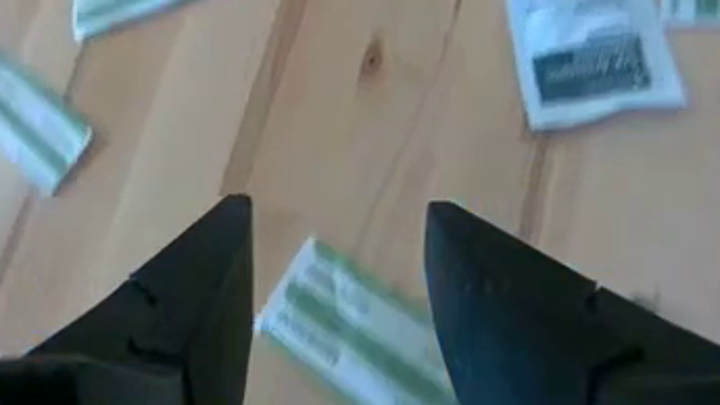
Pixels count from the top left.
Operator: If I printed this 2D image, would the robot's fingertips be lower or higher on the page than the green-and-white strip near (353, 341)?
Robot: Higher.
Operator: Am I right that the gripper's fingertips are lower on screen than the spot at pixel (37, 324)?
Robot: No.
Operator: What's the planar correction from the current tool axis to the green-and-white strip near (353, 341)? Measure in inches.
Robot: Right by 0.6 in and down by 4.0 in.
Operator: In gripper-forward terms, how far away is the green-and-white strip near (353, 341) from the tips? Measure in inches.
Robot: 3.9 in.
